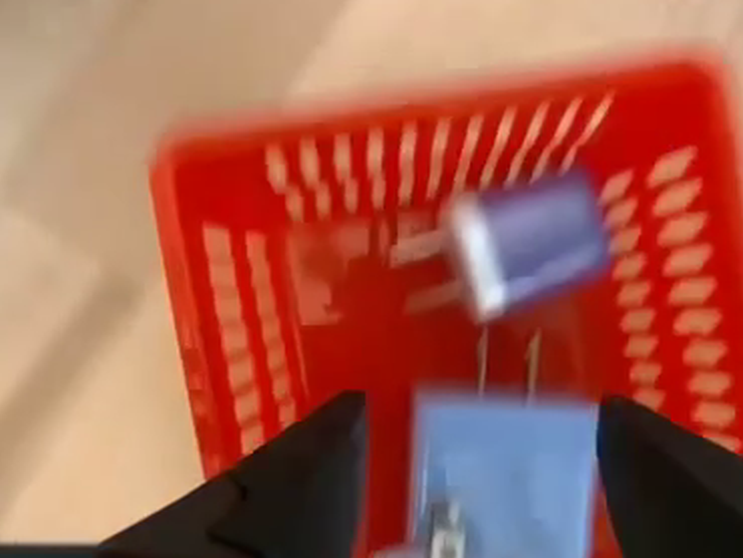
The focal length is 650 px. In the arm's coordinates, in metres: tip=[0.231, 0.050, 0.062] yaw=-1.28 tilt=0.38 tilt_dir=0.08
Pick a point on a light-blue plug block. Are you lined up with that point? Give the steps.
Light-blue plug block: at (505, 448)
Where the gripper would land: (447, 394)
Offset right in the picture ≈ 0.013 m
Offset up in the picture ≈ -0.012 m
Picture right, in the arm's axes = (cos(yaw), sin(yaw)) = (cos(-1.28), sin(-1.28)) = (0.287, -0.958)
Picture up, in the arm's axes = (-sin(yaw), cos(yaw)) = (0.958, 0.287)
Move = offset right × picture right + offset up × picture up = 0.013 × (0.287, -0.958) + (-0.012) × (0.958, 0.287) = (-0.008, -0.016) m
Target = tip + move = (0.231, 0.050) + (-0.008, -0.016) = (0.223, 0.034) m
Length of the move = √((-0.008)² + (-0.016)²) = 0.018 m
Lined up (within 0.02 m)? 0.018 < 0.02, so yes
